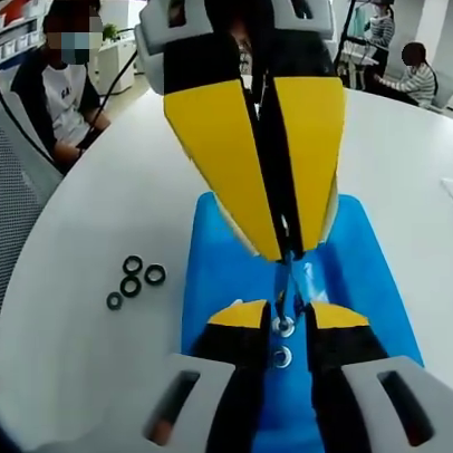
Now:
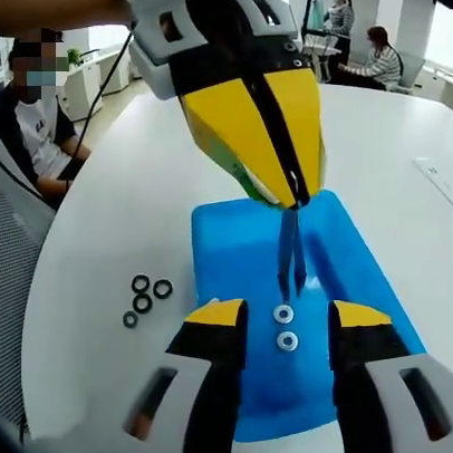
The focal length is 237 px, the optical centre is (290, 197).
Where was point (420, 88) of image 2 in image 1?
[451, 111]
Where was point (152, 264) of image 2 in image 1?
[149, 247]
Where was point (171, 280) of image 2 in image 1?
[165, 267]
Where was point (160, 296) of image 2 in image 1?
[150, 282]
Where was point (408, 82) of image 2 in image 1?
[441, 102]
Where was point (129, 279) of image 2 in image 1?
[122, 258]
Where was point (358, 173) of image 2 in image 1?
[384, 185]
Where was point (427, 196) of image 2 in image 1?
[451, 220]
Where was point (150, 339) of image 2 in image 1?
[133, 326]
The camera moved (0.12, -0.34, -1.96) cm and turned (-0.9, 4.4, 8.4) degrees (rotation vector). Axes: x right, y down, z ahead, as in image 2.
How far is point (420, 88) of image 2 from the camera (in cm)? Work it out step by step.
In image 1: (451, 111)
Lens distortion: too large to triangulate
Estimated depth ~ 264.8 cm
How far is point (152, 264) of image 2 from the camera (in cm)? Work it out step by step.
In image 1: (149, 247)
Lens distortion: too large to triangulate
Estimated depth ~ 18.7 cm
